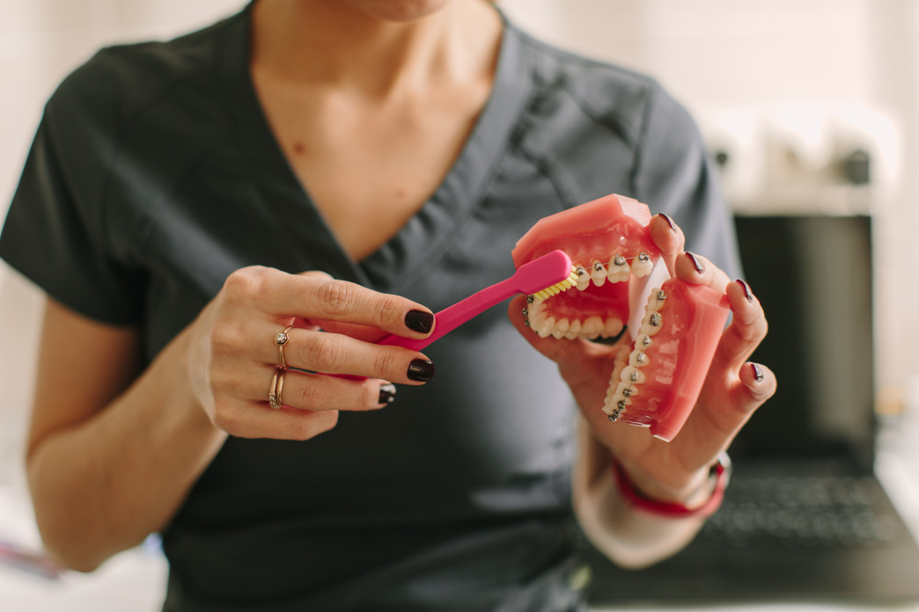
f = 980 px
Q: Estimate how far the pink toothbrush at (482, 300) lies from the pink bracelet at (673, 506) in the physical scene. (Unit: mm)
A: 199 mm
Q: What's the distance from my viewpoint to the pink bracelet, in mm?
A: 547 mm
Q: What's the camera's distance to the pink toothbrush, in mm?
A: 427 mm
